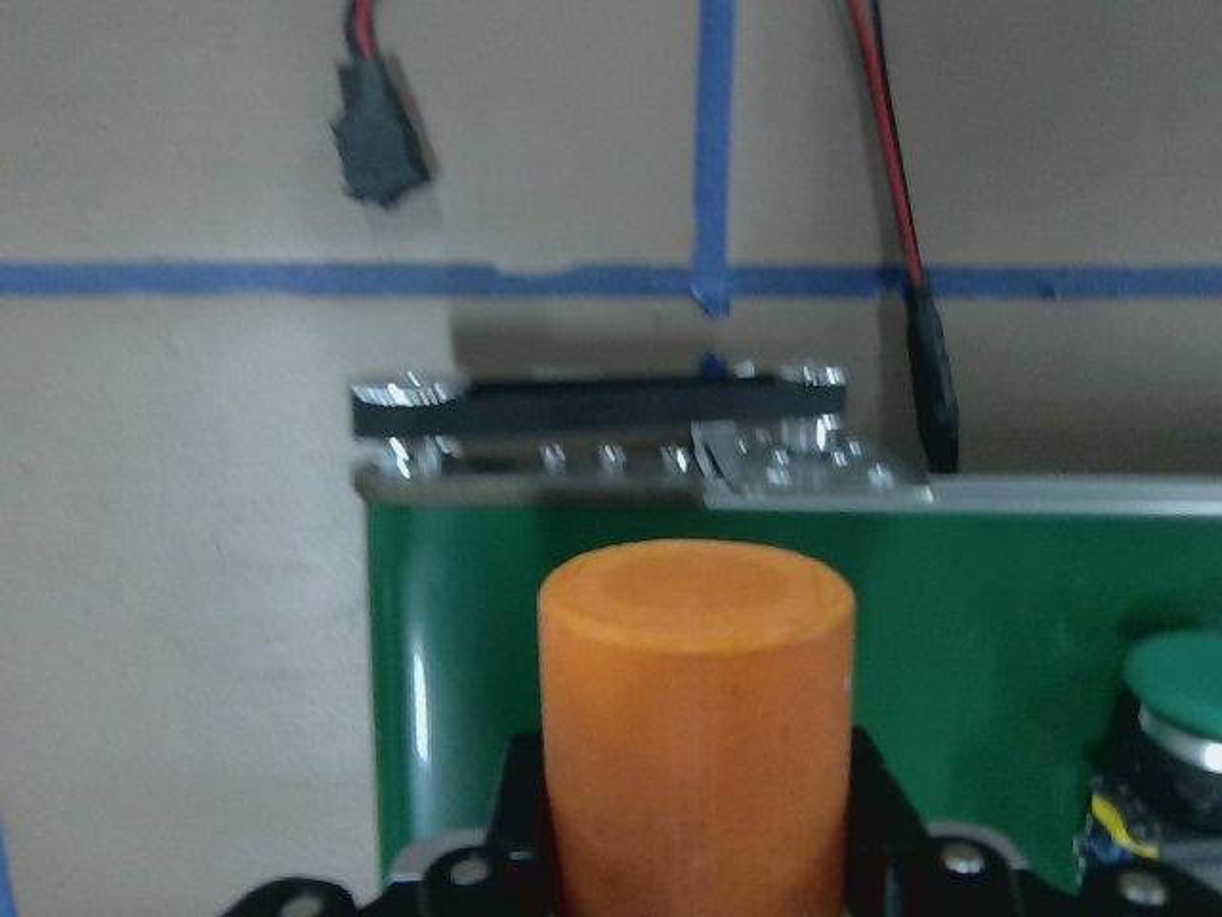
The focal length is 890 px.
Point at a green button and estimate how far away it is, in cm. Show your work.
Position in the image: (1173, 669)
Edge pixels: (1173, 633), (1173, 723)
Size in pixels = 723 - 633 = 90 px
True size ≈ 2.1 cm
Depth = focal length * true size / size in pixels = 890 * 2.1 / 90 = 20.8 cm
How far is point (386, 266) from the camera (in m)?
0.260
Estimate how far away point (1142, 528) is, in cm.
20.6
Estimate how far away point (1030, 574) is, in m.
0.208
